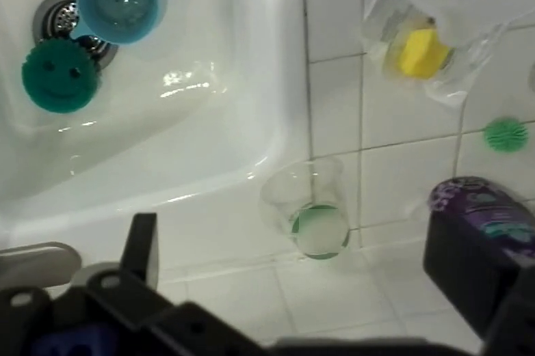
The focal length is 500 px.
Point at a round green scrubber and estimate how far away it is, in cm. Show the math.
Location: (60, 74)
Edge pixels: (32, 49), (86, 103)
Span in pixels = √((86 − 32)² + (103 − 49)²) = 76 px
Actual span ≈ 9.7 cm
Depth = focal length × actual span / span in pixels = 500 × 9.7 / 76 = 63.8 cm
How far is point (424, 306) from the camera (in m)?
0.55
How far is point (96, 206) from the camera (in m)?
0.59
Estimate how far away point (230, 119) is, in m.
0.68
